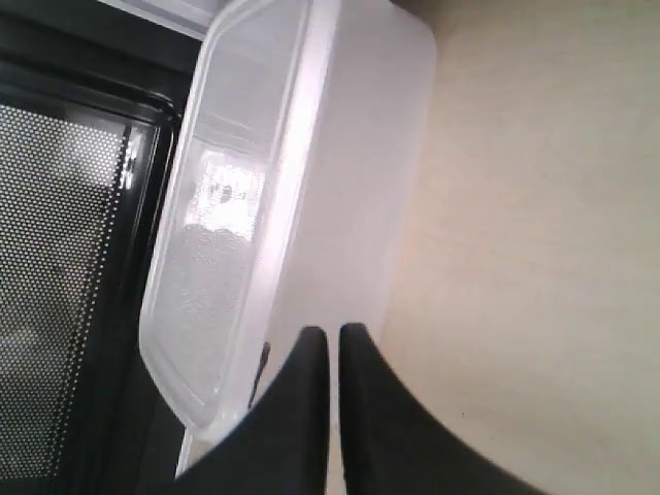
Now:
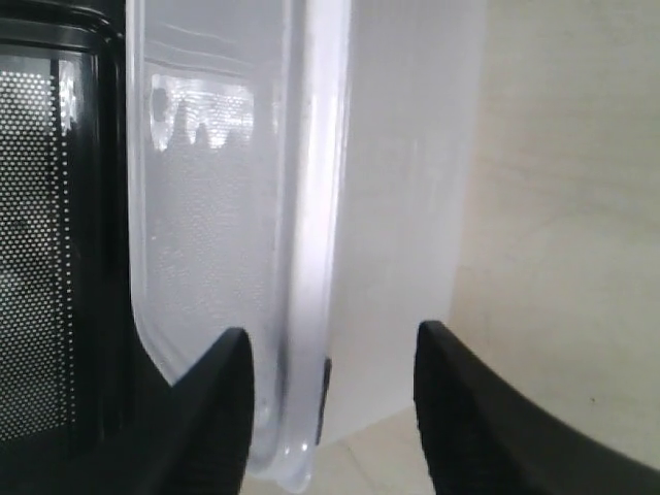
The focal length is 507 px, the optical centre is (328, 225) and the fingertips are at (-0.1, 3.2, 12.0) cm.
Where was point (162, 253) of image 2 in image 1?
[172, 274]
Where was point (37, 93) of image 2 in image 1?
[110, 147]
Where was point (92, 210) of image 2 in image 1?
[123, 261]
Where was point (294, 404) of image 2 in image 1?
[234, 375]
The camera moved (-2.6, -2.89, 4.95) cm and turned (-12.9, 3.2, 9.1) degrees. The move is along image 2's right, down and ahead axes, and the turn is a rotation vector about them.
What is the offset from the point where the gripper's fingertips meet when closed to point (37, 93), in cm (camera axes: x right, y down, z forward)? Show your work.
Same point in image 1: (110, 147)
Lens distortion: small
With the camera's turn undone = (110, 147) rotated by (12.9, -3.2, -9.1) degrees = (42, 62)
Parallax in y = 62 − 93 = -31 px
Pixels from centre = 62 − 225 = -163 px
Depth = (focal length × move down − pixels from centre × move ahead) ÷ parallax = (507 × (-2.89) − (-163) × 4.95) ÷ (-31) = (-1465.23 − (-806.85)) ÷ (-31) = -658.38 ÷ (-31) = 21.2 cm
Right of the camera ≈ -12.0 cm
Down from the camera ≈ -5.4 cm
From the fingertips = (right, down, depth) − fingertips = (-12.0, -5.4, 21.2) − (-0.1, 3.2, 12.0) = (-11.9, -8.6, 9.2) cm
Would the fingertips close on that exact spot? no
